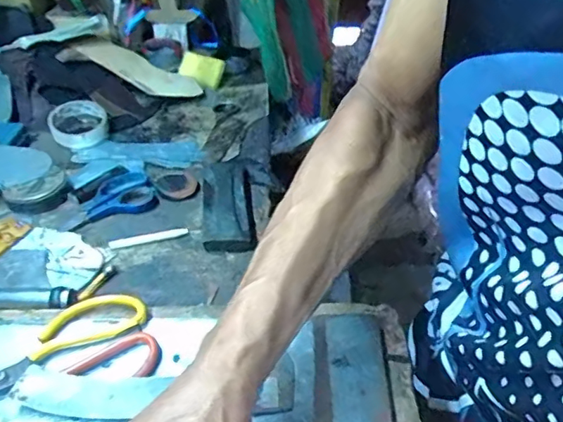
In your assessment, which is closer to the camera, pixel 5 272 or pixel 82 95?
pixel 5 272

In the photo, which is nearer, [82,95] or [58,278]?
[58,278]

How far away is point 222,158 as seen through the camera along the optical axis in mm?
742

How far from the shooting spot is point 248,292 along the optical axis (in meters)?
0.323

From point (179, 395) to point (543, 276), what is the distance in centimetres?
20.2

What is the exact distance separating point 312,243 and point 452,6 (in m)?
0.161

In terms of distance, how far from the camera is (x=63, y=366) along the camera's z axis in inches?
15.83

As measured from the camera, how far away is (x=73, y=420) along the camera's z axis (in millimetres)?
370

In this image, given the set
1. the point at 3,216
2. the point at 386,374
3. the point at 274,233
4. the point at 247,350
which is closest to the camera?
the point at 247,350

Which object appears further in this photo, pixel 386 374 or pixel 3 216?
pixel 3 216

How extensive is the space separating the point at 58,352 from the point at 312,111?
78.9 centimetres

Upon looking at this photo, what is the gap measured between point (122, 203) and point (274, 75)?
1.320 ft

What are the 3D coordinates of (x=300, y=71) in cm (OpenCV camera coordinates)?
(3.8, -27.8, 103.8)

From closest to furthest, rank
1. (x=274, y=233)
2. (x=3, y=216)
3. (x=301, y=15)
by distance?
(x=274, y=233), (x=3, y=216), (x=301, y=15)

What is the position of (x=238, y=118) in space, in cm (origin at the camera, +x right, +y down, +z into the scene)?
(-6.8, -14.8, 82.8)

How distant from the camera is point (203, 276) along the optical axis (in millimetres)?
528

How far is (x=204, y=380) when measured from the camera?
0.291 m

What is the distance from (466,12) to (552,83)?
52mm

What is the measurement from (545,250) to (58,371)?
0.350m

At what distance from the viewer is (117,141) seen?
0.782 meters

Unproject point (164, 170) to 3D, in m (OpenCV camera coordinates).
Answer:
(-0.153, -0.053, 0.671)

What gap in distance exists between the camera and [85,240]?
56.6cm

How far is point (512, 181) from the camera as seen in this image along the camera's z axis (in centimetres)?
25.9
